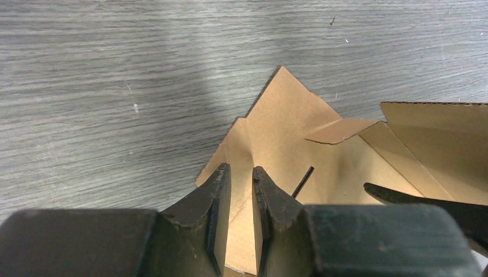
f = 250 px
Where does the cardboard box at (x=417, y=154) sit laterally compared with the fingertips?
4.7 inches right

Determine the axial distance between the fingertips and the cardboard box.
about 0.7 inches

